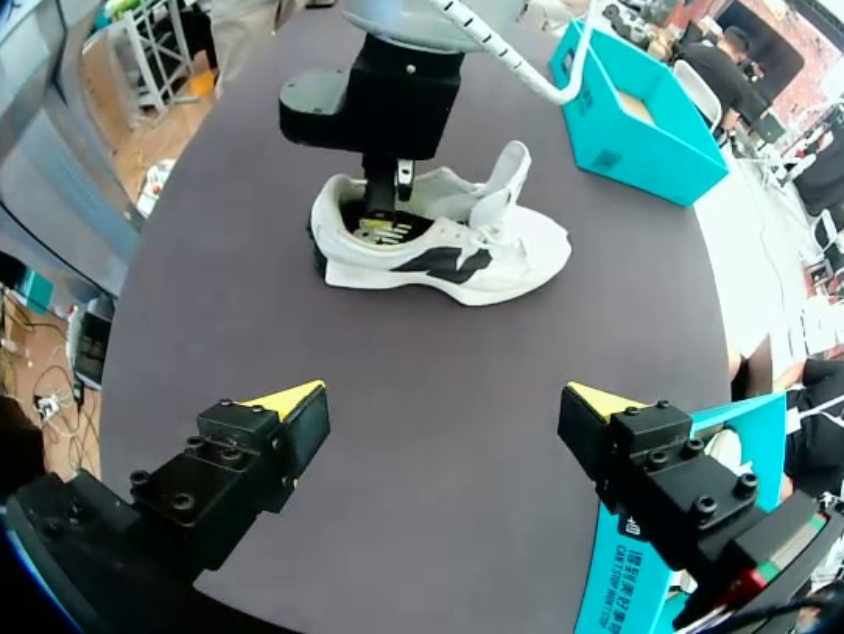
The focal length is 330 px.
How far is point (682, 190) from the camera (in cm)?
50.6
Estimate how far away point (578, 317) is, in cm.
39.3
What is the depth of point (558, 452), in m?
0.32
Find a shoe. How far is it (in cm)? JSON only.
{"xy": [463, 240], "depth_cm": 29.9}
